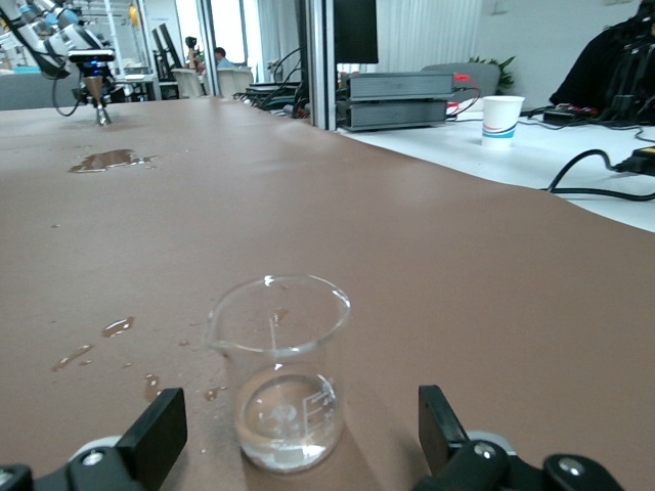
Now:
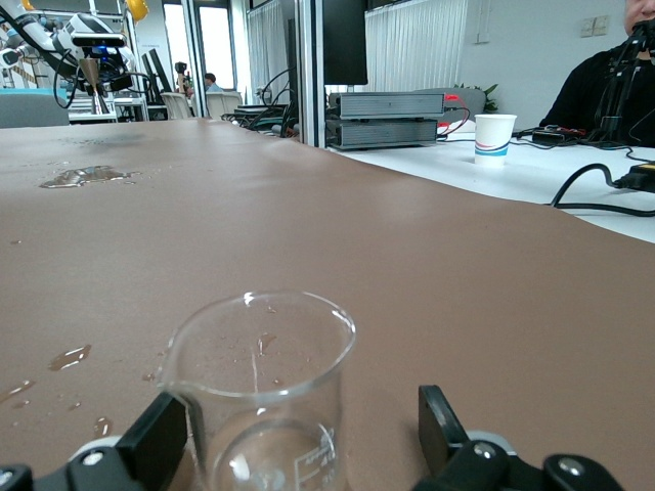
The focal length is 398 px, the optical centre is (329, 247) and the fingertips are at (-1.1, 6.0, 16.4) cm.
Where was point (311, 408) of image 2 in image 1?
[316, 367]
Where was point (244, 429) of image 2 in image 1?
[264, 381]
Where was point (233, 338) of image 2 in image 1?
[255, 311]
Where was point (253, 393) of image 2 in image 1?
[272, 349]
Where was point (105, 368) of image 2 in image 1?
[148, 336]
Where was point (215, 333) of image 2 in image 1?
[242, 308]
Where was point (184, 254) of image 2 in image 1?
[206, 237]
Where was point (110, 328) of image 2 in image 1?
[147, 303]
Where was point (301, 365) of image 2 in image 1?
[309, 335]
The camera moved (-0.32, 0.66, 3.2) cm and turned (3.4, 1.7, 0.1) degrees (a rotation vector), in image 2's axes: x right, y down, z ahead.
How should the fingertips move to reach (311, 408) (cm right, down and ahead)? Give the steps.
Match in image 1: (316, 367)
Lens distortion: small, but the point shifts too little to triangulate reliably
Depth ≈ 15.8 cm
Right of the camera = (x - centre x) × depth / focal length = (311 - 329) × 15.8 / 398 = -0.7 cm
Down from the camera = (y - centre y) × depth / focal length = (408 - 247) × 15.8 / 398 = 6.4 cm
Offset = (right, down, depth) - fingertips = (-0.7, 6.4, 15.8) - (-1.1, 6.0, 16.4) = (0.4, 0.4, -0.6) cm
Between the fingers? yes
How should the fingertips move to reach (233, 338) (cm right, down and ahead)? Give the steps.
Match in image 1: (255, 311)
Lens distortion: small
Corrected for the turn = (255, 311) rotated by (-3.4, -1.7, -0.1) degrees = (242, 336)
Disparity in x = 242 - 233 = 9 px, too small to triangulate
Depth ≈ 20.7 cm
Right of the camera = (x - centre x) × depth / focal length = (233 - 329) × 20.7 / 398 = -5.0 cm
Down from the camera = (y - centre y) × depth / focal length = (338 - 247) × 20.7 / 398 = 4.7 cm
Offset = (right, down, depth) - fingertips = (-5.0, 4.7, 20.7) - (-1.1, 6.0, 16.4) = (-3.9, -1.3, 4.3) cm
Between the fingers? no
